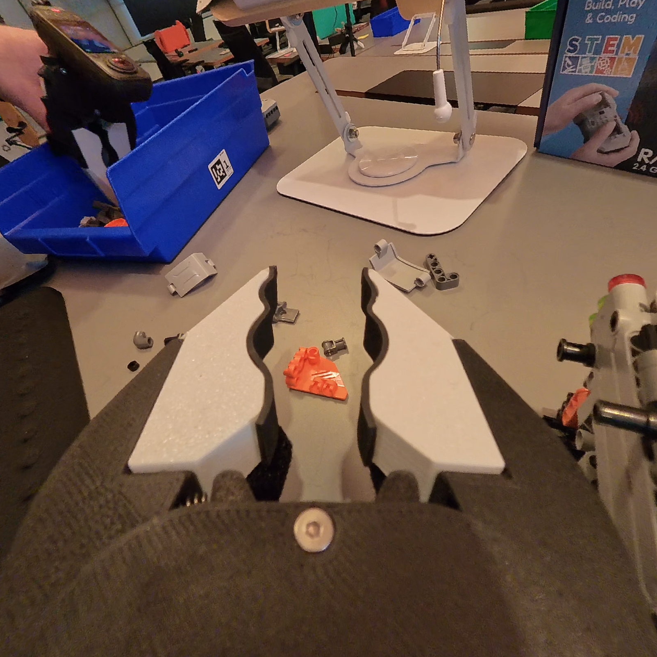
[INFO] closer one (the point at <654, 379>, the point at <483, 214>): The point at <654, 379>
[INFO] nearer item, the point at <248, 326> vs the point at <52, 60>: The point at <248, 326>
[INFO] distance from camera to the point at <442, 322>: 21.3 cm
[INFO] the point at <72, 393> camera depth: 23.7 cm
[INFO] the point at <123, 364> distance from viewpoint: 25.5 cm
